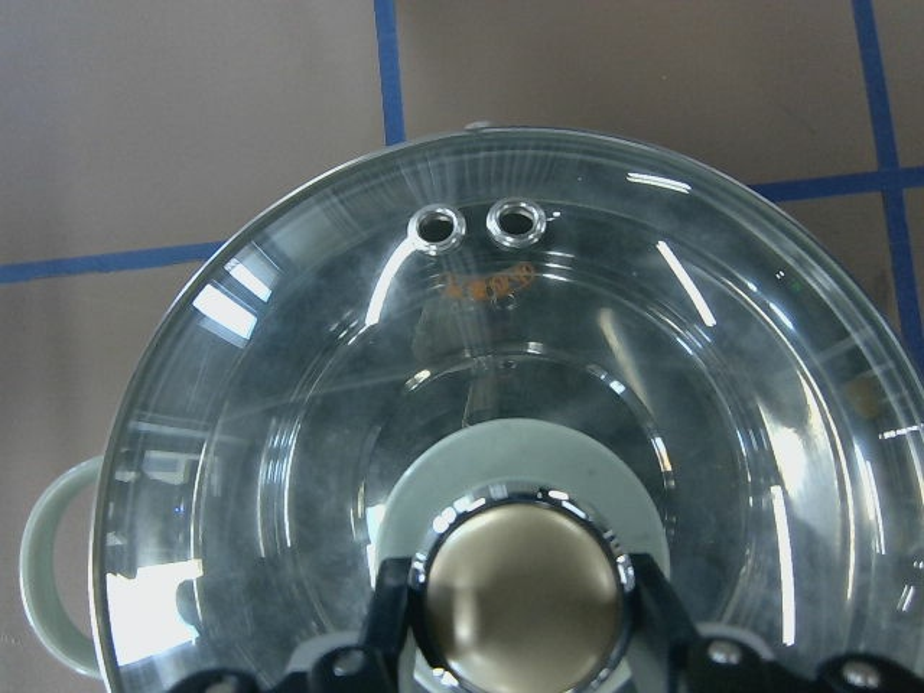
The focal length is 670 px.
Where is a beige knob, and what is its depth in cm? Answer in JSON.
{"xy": [524, 591], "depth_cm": 13.5}
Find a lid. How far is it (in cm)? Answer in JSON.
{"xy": [790, 454], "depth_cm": 19.3}
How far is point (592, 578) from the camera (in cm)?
13.4
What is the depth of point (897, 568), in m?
0.180
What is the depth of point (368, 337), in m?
0.207
